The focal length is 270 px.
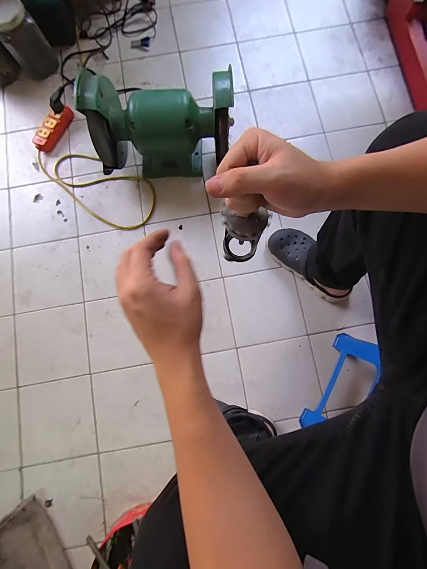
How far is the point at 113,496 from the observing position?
2.219 ft

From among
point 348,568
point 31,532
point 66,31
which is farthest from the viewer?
point 66,31

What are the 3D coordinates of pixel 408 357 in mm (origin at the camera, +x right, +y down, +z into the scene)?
(260, 98, 365)

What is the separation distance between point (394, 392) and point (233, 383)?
42.7cm

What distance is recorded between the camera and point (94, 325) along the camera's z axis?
76.3cm

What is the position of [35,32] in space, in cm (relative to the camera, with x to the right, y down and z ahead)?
(-52.2, -73.7, 80.2)

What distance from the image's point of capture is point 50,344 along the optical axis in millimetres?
746

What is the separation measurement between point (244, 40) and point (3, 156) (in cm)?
87.8

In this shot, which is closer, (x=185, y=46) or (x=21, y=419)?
(x=21, y=419)

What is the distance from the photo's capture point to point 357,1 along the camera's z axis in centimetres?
93.3

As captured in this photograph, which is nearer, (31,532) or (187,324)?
(187,324)

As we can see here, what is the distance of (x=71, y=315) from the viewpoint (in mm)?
766

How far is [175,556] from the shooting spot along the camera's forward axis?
276 millimetres

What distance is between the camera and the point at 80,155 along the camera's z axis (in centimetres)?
85.8

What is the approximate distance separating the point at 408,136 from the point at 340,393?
23.58 inches

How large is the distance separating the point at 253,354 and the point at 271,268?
9.54 inches

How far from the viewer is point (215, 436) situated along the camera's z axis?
9.64 inches

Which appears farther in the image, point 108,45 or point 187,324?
point 108,45

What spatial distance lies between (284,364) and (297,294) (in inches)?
7.65

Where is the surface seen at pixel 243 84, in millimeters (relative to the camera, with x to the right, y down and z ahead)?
(100, -657, 901)

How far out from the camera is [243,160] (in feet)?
0.74

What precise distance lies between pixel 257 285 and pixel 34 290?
643mm

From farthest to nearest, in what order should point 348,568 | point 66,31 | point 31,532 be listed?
point 66,31
point 31,532
point 348,568
